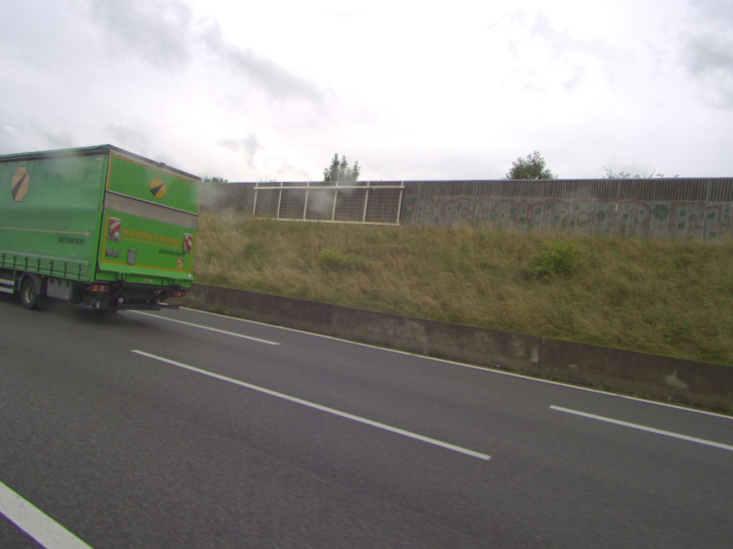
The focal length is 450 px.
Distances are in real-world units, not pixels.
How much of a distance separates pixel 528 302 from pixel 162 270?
11.9m

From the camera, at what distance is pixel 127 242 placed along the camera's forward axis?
8889mm

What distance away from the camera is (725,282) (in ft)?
48.8

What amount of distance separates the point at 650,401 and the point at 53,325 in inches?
494

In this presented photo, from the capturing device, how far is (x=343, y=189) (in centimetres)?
2621

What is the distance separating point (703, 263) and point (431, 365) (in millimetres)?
11482

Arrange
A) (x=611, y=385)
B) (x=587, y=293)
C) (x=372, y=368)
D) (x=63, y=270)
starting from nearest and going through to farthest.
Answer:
(x=372, y=368), (x=63, y=270), (x=611, y=385), (x=587, y=293)

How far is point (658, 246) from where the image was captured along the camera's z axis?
1757 cm

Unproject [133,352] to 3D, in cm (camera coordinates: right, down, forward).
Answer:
(-389, 125, 730)

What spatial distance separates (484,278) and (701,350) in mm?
6790

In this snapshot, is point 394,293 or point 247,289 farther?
point 247,289

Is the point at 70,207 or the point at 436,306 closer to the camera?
the point at 70,207

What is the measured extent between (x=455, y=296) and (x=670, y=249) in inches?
316

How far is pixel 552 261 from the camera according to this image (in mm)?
17061

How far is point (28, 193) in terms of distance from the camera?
10768 mm

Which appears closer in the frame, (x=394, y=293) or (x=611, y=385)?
(x=611, y=385)

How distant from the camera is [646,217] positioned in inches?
759

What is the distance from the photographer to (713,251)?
16.6 meters

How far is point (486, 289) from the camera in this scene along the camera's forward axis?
16603 mm

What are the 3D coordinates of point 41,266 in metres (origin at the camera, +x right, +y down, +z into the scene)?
(-7.61, -0.19, 10.19)

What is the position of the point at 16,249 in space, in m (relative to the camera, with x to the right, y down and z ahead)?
(-8.71, -0.61, 10.80)

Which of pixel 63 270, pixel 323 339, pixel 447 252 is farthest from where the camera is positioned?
pixel 447 252

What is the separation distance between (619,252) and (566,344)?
795 centimetres
